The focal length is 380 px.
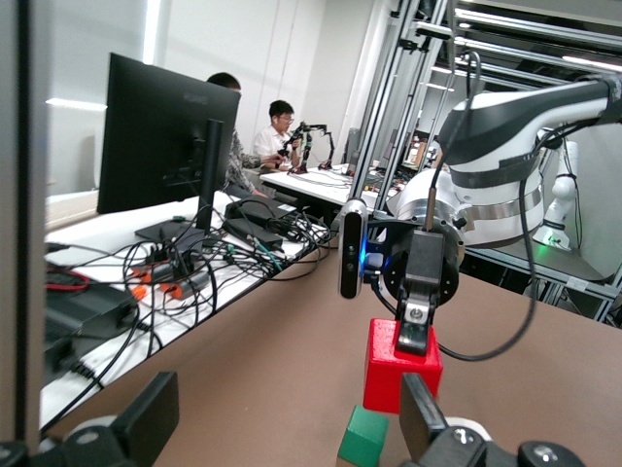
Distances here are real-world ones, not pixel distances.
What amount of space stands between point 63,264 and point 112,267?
0.296 ft

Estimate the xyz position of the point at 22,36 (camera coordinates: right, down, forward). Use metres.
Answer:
(-0.140, -0.096, 0.180)

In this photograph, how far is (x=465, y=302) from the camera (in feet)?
3.617

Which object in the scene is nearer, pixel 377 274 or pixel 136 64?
pixel 377 274

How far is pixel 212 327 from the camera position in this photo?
689mm

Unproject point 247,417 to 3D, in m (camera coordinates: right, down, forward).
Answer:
(-0.091, 0.245, 0.511)

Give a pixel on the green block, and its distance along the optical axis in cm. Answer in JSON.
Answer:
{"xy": [362, 437], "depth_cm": 46.7}

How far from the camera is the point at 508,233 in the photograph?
0.463m

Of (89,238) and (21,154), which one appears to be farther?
(89,238)

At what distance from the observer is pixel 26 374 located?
0.815ft

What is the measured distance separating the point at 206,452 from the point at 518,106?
0.538m

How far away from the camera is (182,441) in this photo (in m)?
0.453

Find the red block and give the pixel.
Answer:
(401, 368)

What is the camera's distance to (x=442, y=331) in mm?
895

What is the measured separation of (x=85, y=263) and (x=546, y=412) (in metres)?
0.962

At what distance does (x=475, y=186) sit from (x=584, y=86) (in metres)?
0.158

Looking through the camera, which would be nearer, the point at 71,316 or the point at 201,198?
the point at 71,316

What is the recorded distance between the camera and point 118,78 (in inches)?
28.62

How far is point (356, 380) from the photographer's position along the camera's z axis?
644 mm
